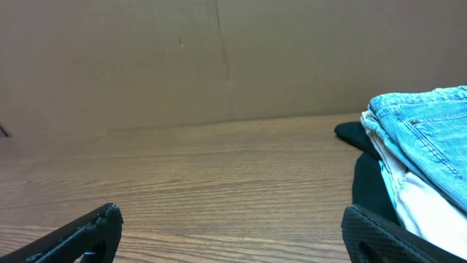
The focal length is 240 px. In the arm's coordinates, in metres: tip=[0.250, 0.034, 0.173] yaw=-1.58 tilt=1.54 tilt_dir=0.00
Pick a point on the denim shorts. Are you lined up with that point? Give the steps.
Denim shorts: pixel (417, 120)
Going straight down, the gripper lands: below the image
Gap right in the image ≈ 0.268 m
Gap up in the image ≈ 0.259 m
Image right, in the arm's axes = (cos(yaw), sin(yaw)) = (cos(-1.58), sin(-1.58)) = (-0.009, -1.000)
Image up, in the arm's axes = (-sin(yaw), cos(yaw)) = (1.000, -0.009)
Move = gap right × image right + gap up × image up = 0.268 × (-0.009, -1.000) + 0.259 × (1.000, -0.009) = (0.257, -0.270) m
New position = tip + move = (0.250, 0.034) + (0.257, -0.270) = (0.507, -0.236) m
Length of the move = √(0.257² + (-0.270)²) = 0.373 m
Lined up (within 0.02 m)? 0.373 ≥ 0.02, so no
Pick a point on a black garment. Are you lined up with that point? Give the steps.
Black garment: pixel (370, 196)
Going straight down, the gripper lands: below the image
Gap right in the image ≈ 0.164 m
Gap up in the image ≈ 0.182 m
Image right, in the arm's axes = (cos(yaw), sin(yaw)) = (cos(-1.58), sin(-1.58)) = (-0.009, -1.000)
Image up, in the arm's axes = (-sin(yaw), cos(yaw)) = (1.000, -0.009)
Move = gap right × image right + gap up × image up = 0.164 × (-0.009, -1.000) + 0.182 × (1.000, -0.009) = (0.181, -0.166) m
New position = tip + move = (0.250, 0.034) + (0.181, -0.166) = (0.431, -0.132) m
Length of the move = √(0.181² + (-0.166)²) = 0.246 m
Lined up (within 0.02 m)? 0.246 ≥ 0.02, so no
